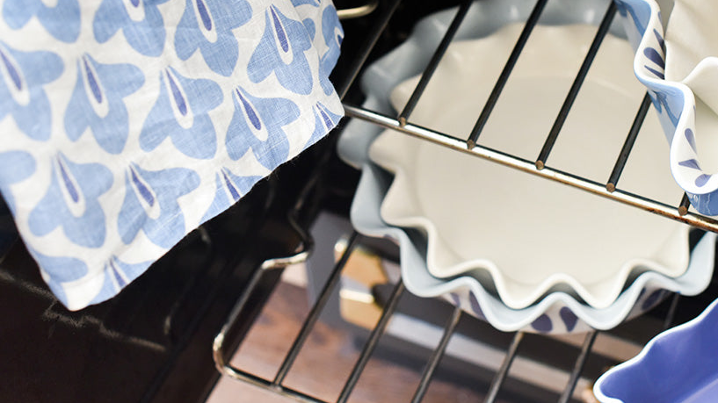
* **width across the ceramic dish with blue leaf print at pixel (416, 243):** 250 mm
